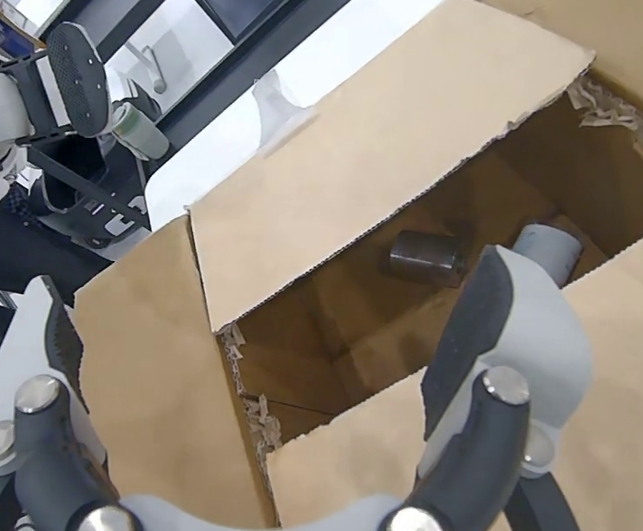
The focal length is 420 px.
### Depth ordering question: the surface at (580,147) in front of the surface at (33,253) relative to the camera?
yes

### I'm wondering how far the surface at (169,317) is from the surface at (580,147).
roughly 0.265 m

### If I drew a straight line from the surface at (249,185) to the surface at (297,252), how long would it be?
roughly 0.074 m

